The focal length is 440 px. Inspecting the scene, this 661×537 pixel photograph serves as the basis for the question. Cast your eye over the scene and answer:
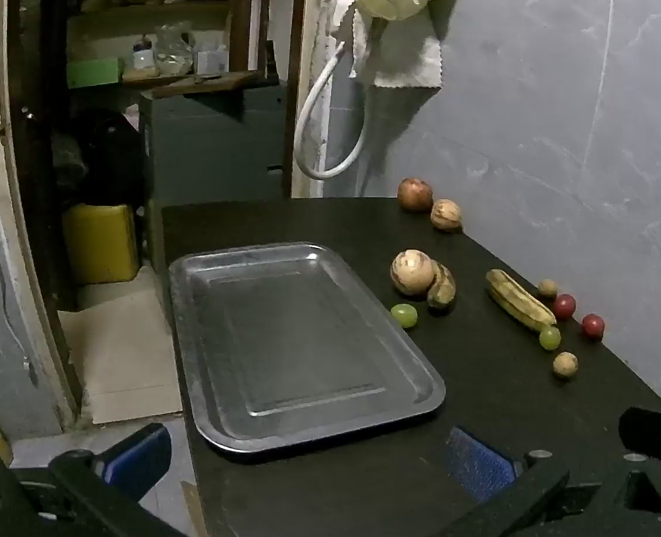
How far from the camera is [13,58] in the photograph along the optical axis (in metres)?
0.695

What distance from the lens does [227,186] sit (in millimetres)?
1343

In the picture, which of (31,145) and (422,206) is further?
(31,145)

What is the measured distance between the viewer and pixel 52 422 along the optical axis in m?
1.025

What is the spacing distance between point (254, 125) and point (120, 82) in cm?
94.9

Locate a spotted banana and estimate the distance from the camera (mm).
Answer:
(441,286), 469 mm

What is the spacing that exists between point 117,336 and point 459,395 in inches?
56.90

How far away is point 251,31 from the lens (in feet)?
6.017

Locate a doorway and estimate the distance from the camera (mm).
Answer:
[165,93], 1146 mm

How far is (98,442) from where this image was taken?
1059mm

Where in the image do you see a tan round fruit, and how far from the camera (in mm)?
[412, 273], 473 mm

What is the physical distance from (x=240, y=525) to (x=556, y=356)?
36.9 centimetres

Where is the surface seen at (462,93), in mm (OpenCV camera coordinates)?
(225, -304, 675)

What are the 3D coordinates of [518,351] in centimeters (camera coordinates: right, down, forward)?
(20.2, 8.4, 42.7)

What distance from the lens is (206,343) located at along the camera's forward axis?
385 mm

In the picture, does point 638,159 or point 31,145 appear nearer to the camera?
point 638,159

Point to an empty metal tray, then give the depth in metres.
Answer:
(305, 345), 0.400 metres

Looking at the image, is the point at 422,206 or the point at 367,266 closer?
the point at 367,266

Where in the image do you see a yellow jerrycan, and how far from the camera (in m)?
(100,242), 1.678 m

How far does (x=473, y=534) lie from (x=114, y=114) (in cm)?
200.7

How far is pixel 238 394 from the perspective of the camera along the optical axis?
13.13 inches

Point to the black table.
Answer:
(479, 432)

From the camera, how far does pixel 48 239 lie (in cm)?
139.6
